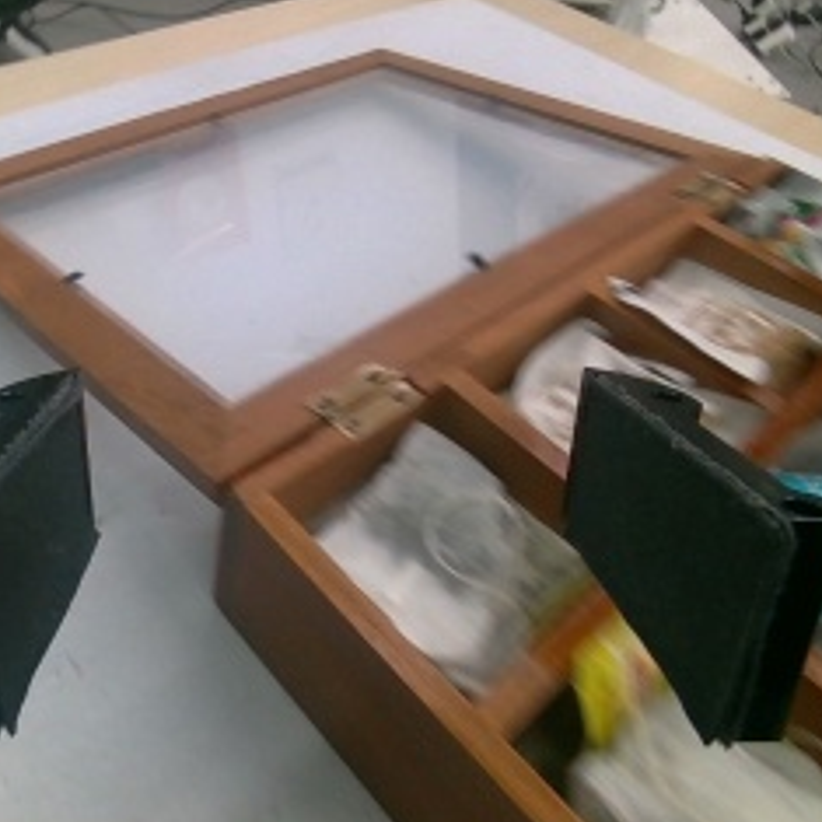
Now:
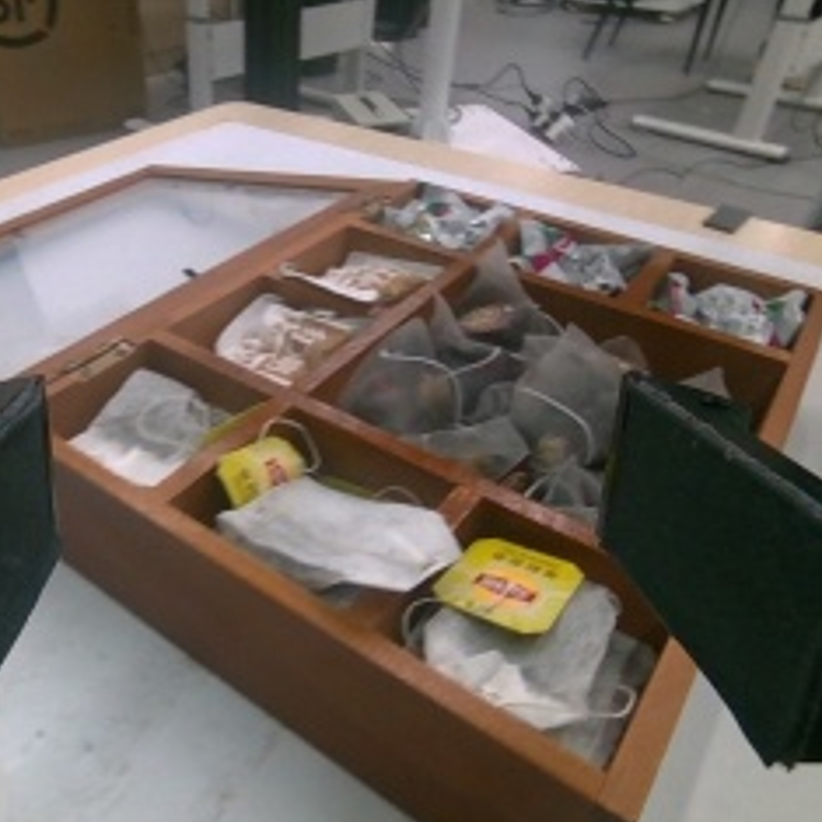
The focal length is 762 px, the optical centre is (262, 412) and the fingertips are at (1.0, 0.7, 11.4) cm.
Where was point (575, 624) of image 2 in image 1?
out of view
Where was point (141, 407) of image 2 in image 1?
[431, 501]
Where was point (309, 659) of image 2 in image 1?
out of view
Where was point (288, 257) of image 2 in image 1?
[618, 265]
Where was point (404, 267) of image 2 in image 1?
[769, 308]
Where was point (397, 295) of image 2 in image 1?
[785, 369]
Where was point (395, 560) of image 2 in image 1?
out of view
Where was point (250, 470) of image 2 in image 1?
[609, 674]
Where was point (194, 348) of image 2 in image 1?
[498, 404]
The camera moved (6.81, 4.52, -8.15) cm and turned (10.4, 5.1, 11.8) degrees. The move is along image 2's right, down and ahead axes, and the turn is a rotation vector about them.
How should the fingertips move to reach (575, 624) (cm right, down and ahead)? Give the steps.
Match in image 1: out of view, so can't triangulate
Depth by eye ≈ 17.7 cm
Right of the camera = (x - centre x) * depth / focal length = (575 - 262) * 17.7 / 762 = 7.3 cm
Down from the camera = (y - centre y) * depth / focal length = (624 - 412) * 17.7 / 762 = 4.9 cm
From the fingertips = (right, down, depth) - fingertips = (7.3, 4.9, 17.7) - (1.0, 0.7, 11.4) = (6.3, 4.2, 6.3) cm
Between the fingers? no
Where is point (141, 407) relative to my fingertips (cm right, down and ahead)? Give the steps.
Match in image 1: (431, 501)
Lens distortion: small
Without the rotation = (431, 501) rotated by (-10.4, -5.1, -11.8) degrees = (395, 611)
Parallax in x = 395 - 141 = 254 px
Pixels from centre = 395 - 262 = 133 px
Depth = (focal length * move right - pixels from centre * move ahead) / parallax = (762 * 6.81 - 133 * (-8.15)) / 254 = (5189.22 - (-1083.95)) / 254 = 6273.17 / 254 = 24.7 cm
Right of the camera = (x - centre x) * depth / focal length = (141 - 262) * 24.7 / 762 = -3.9 cm
Down from the camera = (y - centre y) * depth / focal length = (407 - 412) * 24.7 / 762 = -0.2 cm
From the fingertips = (right, down, depth) - fingertips = (-3.9, -0.2, 24.7) - (1.0, 0.7, 11.4) = (-4.9, -0.9, 13.3) cm
Between the fingers? no
